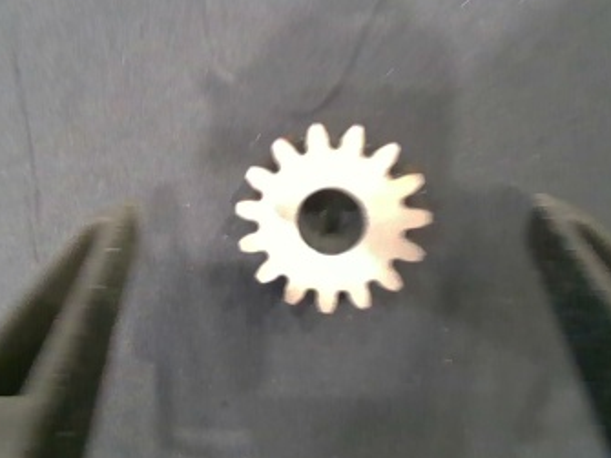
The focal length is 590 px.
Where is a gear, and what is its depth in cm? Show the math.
Location: (329, 174)
Opposite edges: (324, 129), (341, 290)
Size in pixels = √((341 - 324)² + (290 - 129)²) = 162 px
True size ≈ 3.5 cm
Depth = focal length · true size / size in pixels = 590 · 3.5 / 162 = 12.7 cm
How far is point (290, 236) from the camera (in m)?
0.13
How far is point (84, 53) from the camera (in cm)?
14.9
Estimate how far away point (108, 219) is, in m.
0.11
